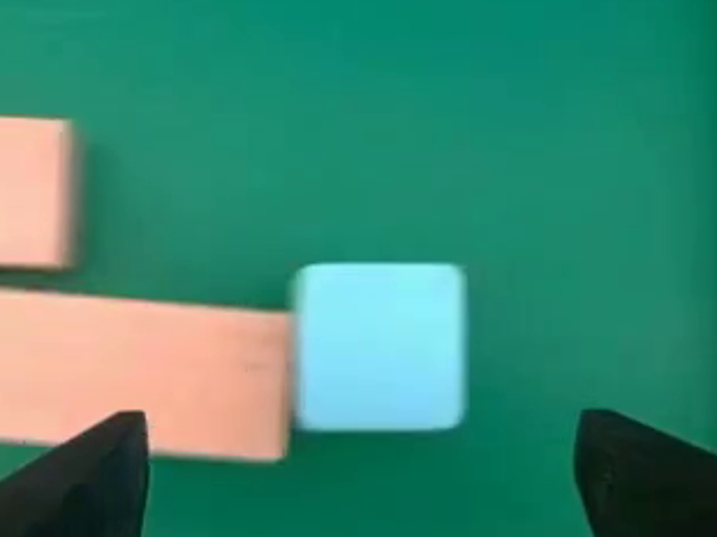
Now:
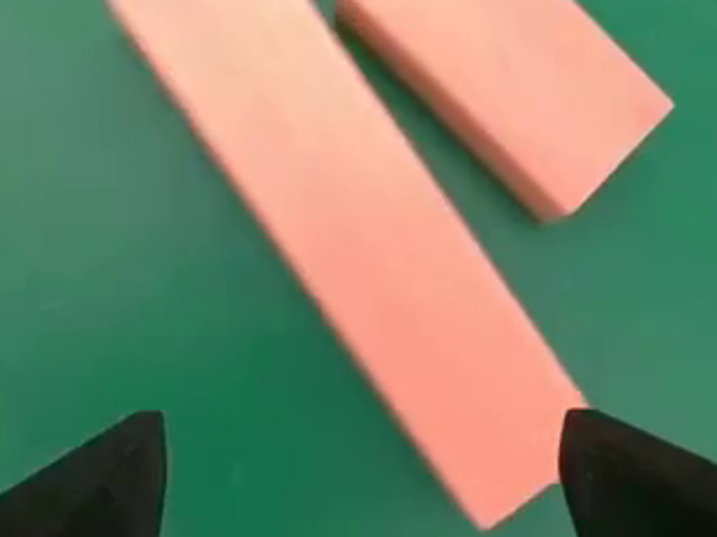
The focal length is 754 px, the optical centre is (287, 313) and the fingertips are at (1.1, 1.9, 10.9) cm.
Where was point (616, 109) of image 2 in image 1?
[21, 165]
